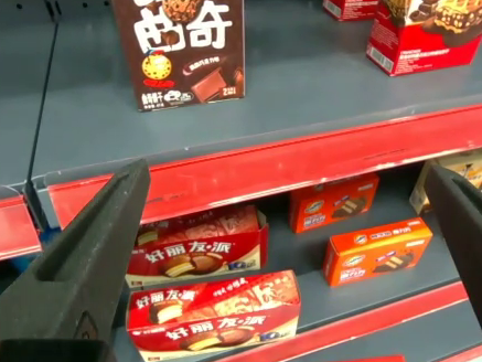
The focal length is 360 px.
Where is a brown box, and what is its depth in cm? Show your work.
Pixel: (179, 20)
Endpoints: (123, 48), (243, 46)
Size in the image = sqrt((243 - 123)^2 + (48 - 46)^2) = 120 px
True size: about 8.9 cm
Depth = focal length * true size / size in the image = 360 * 8.9 / 120 = 26.7 cm
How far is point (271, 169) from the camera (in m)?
0.291
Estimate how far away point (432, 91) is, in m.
0.334
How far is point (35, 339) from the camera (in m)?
0.061
